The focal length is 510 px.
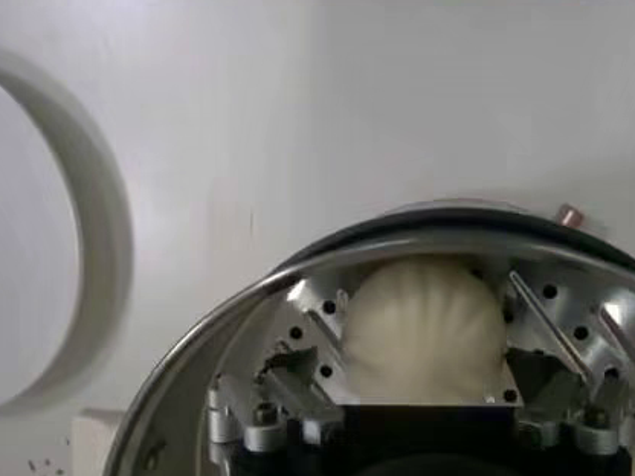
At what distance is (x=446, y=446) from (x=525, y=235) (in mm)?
72

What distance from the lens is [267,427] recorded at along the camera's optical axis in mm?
150

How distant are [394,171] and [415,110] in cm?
4.8

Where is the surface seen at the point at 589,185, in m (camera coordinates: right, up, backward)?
(0.200, 0.039, -0.348)

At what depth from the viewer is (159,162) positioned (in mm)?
434

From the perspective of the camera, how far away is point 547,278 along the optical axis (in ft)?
0.719

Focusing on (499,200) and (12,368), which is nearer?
(499,200)

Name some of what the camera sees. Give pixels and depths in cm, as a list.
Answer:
- baozi (423, 331): 22.7 cm
- perforated floor (614, 339): 21.5 cm

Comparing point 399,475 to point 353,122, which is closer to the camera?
point 399,475

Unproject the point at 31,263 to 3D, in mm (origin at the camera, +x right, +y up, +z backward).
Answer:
(-242, -22, -471)

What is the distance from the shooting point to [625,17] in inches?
12.87

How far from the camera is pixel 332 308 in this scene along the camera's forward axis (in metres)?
0.256

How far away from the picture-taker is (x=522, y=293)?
22.4 cm

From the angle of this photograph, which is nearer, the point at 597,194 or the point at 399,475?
the point at 399,475

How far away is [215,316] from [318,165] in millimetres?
225

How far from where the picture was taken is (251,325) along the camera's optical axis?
0.855ft

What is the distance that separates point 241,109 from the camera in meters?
0.409

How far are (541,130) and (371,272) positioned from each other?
7.76 inches
